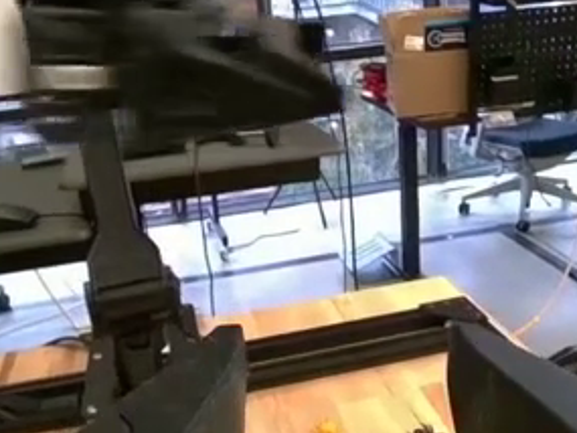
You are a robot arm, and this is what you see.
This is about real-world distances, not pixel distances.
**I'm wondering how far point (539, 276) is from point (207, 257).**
Around 151 centimeters.

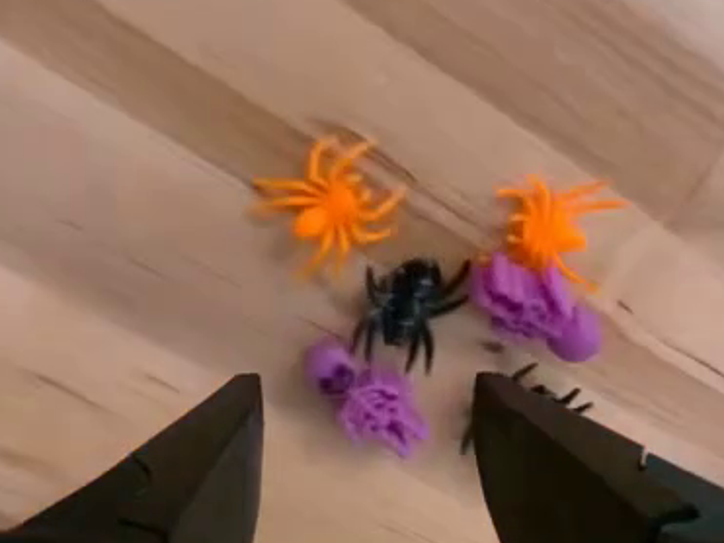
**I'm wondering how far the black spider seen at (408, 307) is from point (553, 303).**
Around 3 centimeters.

